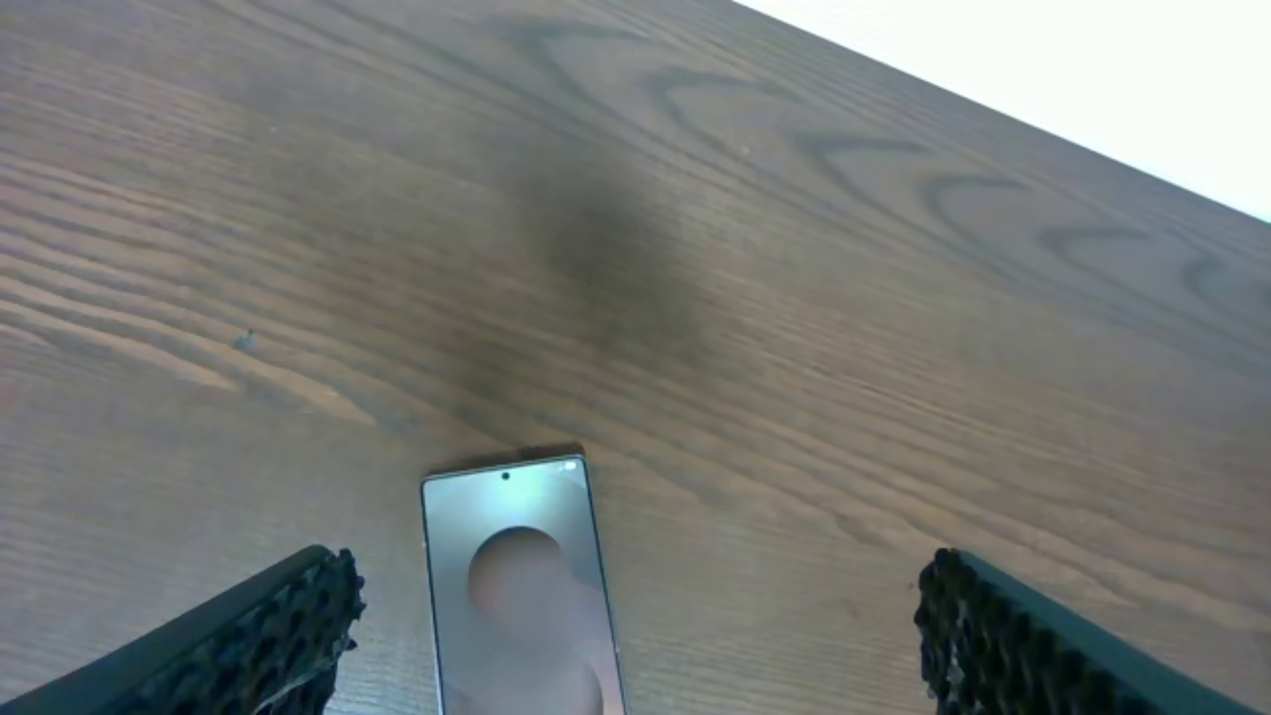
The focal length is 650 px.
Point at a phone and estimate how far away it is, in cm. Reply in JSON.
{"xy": [523, 616], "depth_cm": 28.2}
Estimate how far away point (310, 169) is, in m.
0.327
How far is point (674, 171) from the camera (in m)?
0.391
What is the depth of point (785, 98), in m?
0.438
